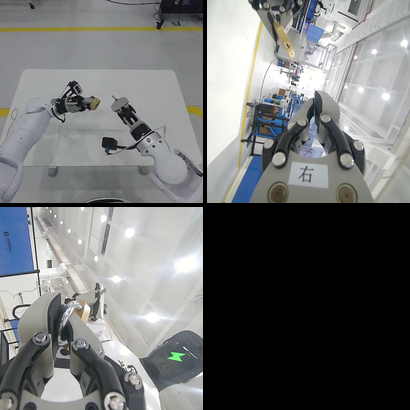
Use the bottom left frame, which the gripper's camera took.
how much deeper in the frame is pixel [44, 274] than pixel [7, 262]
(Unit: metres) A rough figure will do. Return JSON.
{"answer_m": 3.2}

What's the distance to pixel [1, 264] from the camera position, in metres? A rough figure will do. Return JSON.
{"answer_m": 2.6}

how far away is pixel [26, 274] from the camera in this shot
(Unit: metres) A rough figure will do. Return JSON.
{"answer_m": 3.0}

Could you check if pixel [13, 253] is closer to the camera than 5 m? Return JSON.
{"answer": true}

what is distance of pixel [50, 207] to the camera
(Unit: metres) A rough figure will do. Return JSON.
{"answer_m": 7.3}

